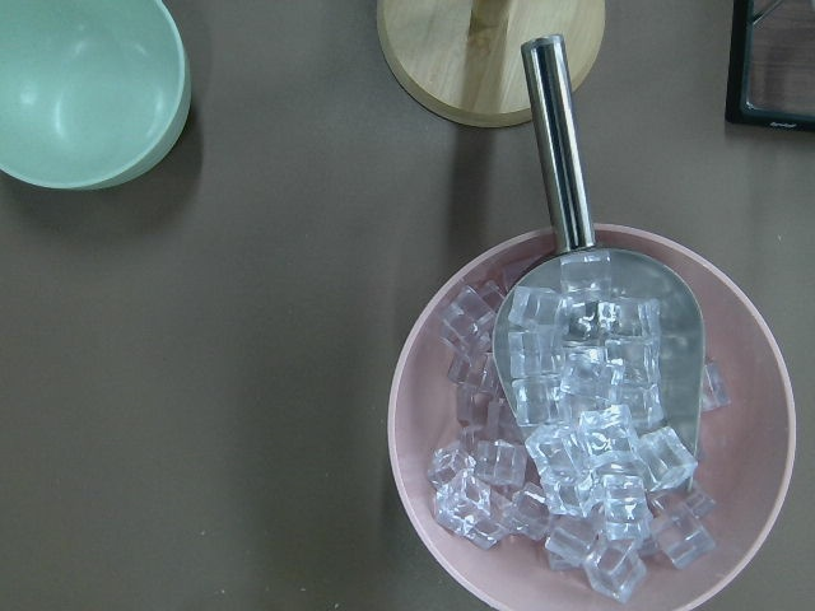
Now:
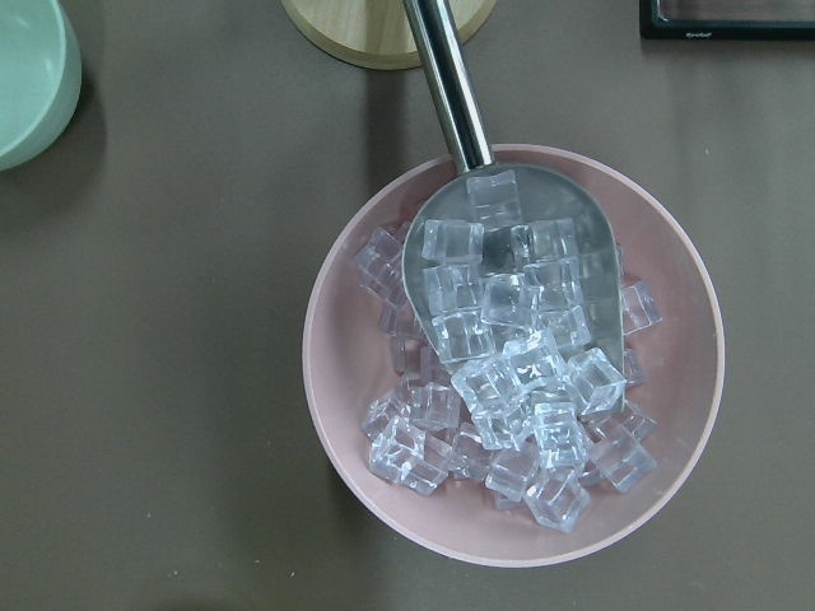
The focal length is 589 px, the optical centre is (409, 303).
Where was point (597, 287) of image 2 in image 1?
[678, 368]
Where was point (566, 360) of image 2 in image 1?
[639, 436]
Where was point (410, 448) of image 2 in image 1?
[475, 502]
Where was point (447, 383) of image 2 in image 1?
[514, 442]
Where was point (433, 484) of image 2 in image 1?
[491, 538]
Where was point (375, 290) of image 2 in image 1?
[452, 342]
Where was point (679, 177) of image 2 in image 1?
[750, 259]
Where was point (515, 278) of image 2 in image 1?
[597, 351]
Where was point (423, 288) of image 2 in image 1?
[506, 350]
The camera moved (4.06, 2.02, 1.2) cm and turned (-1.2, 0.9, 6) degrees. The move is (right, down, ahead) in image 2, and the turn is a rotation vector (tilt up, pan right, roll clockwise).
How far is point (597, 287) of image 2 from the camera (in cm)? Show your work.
In image 1: (678, 368)
Lens distortion: small
Without the rotation = (678, 368) rotated by (1.2, -0.9, -6) degrees = (671, 327)
Disparity in x = 671 - 597 = 74 px
Pixels from centre = 671 - 409 = 262 px
Depth = (focal length * move right - pixels from centre * move ahead) / disparity = (589 * 4.06 - 262 * 1.2) / 74 = (2391.34 - 314.4) / 74 = 2076.94 / 74 = 28.1 cm
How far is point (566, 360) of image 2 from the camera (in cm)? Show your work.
In image 1: (639, 436)
Lens distortion: small
Without the rotation = (639, 436) rotated by (1.2, -0.9, -6) degrees = (639, 398)
Disparity in x = 639 - 566 = 73 px
Pixels from centre = 639 - 409 = 230 px
Depth = (focal length * move right - pixels from centre * move ahead) / disparity = (589 * 4.06 - 230 * 1.2) / 73 = (2391.34 - 276) / 73 = 2115.34 / 73 = 29.0 cm
